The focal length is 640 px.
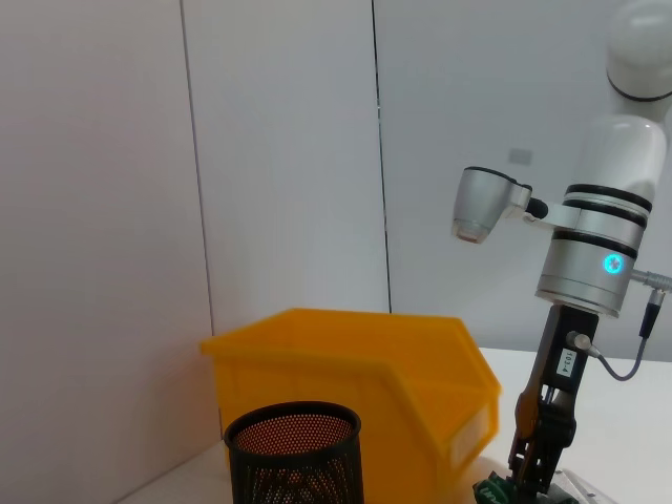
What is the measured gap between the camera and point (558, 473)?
51.9 cm

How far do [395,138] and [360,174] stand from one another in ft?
0.299

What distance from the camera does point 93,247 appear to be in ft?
1.648

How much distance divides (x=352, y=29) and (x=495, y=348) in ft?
1.599

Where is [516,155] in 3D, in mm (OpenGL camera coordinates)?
(255, 135, -875)

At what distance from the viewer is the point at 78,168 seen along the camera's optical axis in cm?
49.0

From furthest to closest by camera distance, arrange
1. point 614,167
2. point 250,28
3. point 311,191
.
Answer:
point 311,191, point 250,28, point 614,167

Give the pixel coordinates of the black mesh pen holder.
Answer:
(294, 462)

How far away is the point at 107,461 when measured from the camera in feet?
1.690

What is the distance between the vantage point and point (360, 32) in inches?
34.95

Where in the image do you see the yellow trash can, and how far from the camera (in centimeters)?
(357, 369), 46.3 centimeters

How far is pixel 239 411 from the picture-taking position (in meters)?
0.533

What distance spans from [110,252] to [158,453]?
0.600 ft

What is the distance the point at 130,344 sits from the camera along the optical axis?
53.4 centimetres

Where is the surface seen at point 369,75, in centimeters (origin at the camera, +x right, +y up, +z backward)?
(5.7, 25.6, -91.1)

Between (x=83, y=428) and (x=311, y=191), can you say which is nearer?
(x=83, y=428)

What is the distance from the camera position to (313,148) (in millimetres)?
782

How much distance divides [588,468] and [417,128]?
21.17 inches

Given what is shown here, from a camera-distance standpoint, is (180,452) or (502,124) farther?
(502,124)
